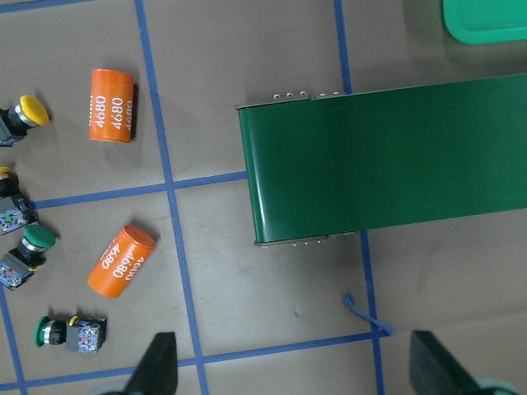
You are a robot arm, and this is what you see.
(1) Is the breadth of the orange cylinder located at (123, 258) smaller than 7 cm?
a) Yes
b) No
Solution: a)
